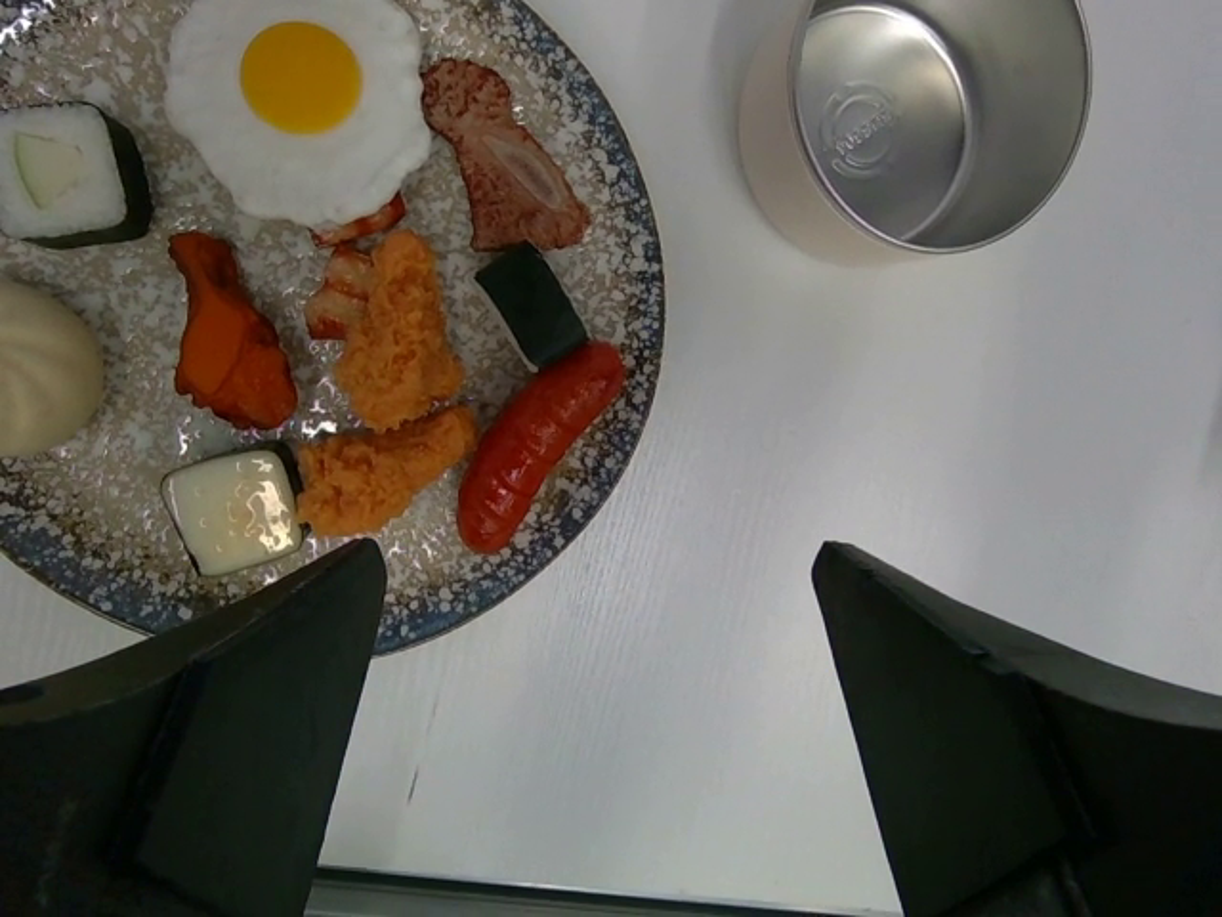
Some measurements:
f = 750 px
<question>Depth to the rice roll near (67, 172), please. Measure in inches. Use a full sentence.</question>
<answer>Relative to the camera, the rice roll near (67, 172) sits at a depth of 9.5 in.</answer>
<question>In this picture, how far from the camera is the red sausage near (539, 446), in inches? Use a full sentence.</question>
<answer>The red sausage near (539, 446) has a depth from the camera of 10.9 in.</answer>
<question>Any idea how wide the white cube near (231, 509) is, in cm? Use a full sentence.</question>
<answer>From the image, the width of the white cube near (231, 509) is estimated at 4.5 cm.</answer>
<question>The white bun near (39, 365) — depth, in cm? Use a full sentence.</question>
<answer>The distance between the lens and the white bun near (39, 365) is 24.1 cm.</answer>
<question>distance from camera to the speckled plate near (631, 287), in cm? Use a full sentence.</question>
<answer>In this image, the depth of the speckled plate near (631, 287) is roughly 29.5 cm.</answer>
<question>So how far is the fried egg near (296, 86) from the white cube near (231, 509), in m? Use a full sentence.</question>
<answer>A string stretched from the fried egg near (296, 86) to the white cube near (231, 509) would measure 0.148 m.</answer>
